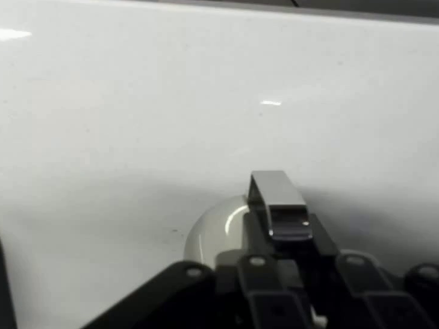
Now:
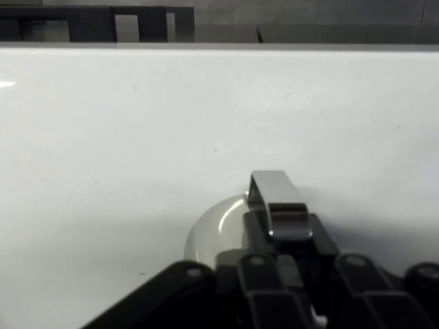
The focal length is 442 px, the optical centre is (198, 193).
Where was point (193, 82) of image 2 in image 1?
[247, 45]
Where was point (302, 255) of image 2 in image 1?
on the gripper
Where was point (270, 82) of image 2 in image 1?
[325, 50]
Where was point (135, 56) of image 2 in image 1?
[192, 14]
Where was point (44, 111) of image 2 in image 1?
[94, 63]
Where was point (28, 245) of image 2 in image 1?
[66, 195]
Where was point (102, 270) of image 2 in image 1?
[137, 225]
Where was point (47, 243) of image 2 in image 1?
[85, 194]
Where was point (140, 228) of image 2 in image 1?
[178, 186]
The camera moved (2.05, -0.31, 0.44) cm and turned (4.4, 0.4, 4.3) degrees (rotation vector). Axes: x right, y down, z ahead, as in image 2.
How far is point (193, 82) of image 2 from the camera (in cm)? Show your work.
In image 1: (247, 45)
Lens distortion: small
With the camera's turn undone = (247, 45) rotated by (-4.4, -0.4, -4.3) degrees = (233, 79)
Shift in x = 233 - 193 = 40 px
Pixels from centre = 233 - 198 = 35 px
Depth = (focal length * move right - pixels from centre * move ahead) / shift = (442 * 2.05 - 35 * 0.44) / 40 = (906.1 - 15.4) / 40 = 890.7 / 40 = 22.3 cm
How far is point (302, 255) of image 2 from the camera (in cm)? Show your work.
In image 1: it moves with the camera, so can't triangulate
Estimated depth: about 14.9 cm
